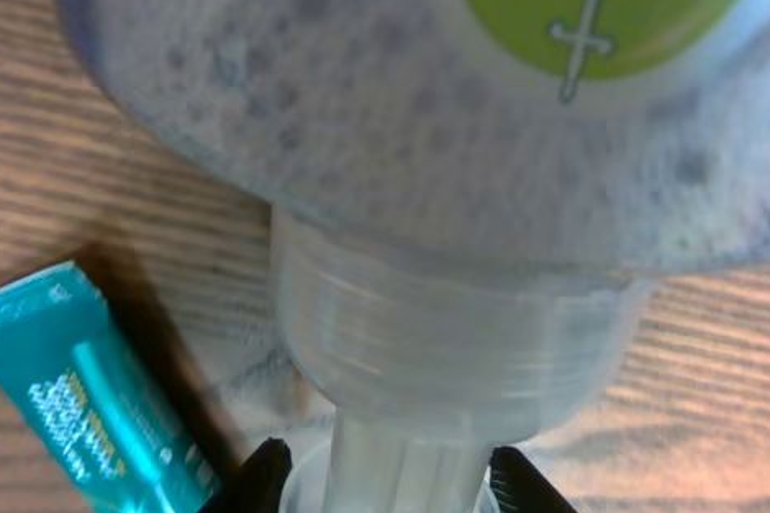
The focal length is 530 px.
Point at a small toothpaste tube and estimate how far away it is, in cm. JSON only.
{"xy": [38, 326], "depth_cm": 8.9}
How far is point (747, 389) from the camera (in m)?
0.100
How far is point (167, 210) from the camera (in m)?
0.089
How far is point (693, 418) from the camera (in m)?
0.103
